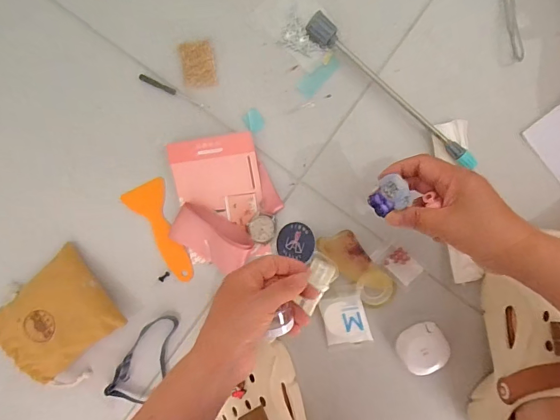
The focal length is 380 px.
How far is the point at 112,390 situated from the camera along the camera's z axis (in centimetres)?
46.8

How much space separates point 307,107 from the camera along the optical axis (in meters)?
0.424

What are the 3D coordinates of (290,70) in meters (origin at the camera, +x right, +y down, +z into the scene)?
(0.012, -0.151, 0.417)

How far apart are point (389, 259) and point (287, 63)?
24.5 cm

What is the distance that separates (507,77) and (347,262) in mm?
261

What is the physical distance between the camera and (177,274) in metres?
0.456

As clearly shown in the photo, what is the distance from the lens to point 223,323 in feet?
0.993

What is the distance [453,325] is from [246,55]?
1.323 feet

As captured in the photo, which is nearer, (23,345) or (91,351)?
(23,345)

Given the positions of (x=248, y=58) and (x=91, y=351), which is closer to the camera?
(x=248, y=58)

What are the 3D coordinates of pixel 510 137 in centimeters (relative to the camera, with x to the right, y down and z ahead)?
(25.0, -7.9, 41.7)

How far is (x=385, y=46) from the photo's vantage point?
1.341ft

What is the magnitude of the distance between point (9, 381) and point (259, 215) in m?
0.352

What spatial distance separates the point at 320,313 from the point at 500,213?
226mm

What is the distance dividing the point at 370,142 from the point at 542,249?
19.9 centimetres

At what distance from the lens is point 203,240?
437mm

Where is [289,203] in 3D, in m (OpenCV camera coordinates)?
(0.011, -0.007, 0.437)

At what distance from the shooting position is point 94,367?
477 mm

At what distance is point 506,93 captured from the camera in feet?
1.336

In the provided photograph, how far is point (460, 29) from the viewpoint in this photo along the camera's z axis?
405 mm

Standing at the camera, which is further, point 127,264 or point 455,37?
point 127,264
